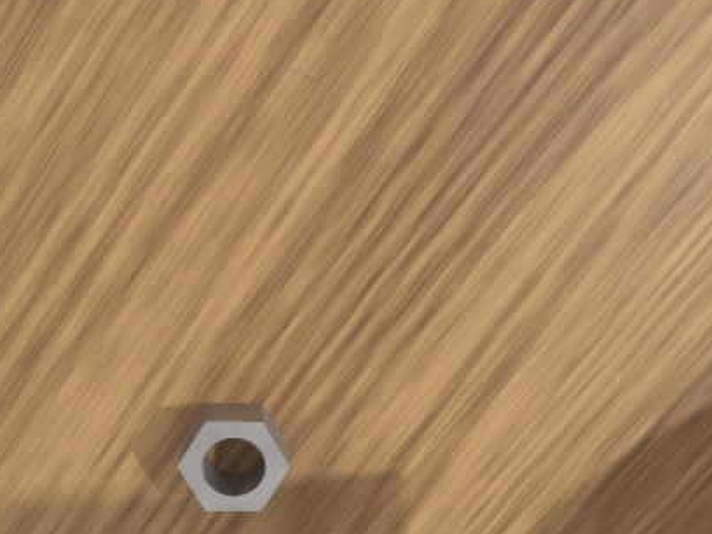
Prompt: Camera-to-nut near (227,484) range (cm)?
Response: 12 centimeters.

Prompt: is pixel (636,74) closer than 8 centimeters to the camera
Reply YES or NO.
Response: NO.

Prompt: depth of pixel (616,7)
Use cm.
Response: 12 centimeters.

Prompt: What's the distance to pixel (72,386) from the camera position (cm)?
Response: 12 centimeters.

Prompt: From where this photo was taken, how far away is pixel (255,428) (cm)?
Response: 11 centimeters.

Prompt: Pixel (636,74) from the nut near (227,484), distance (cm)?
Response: 9 centimeters.

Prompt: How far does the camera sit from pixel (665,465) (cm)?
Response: 13 centimeters.

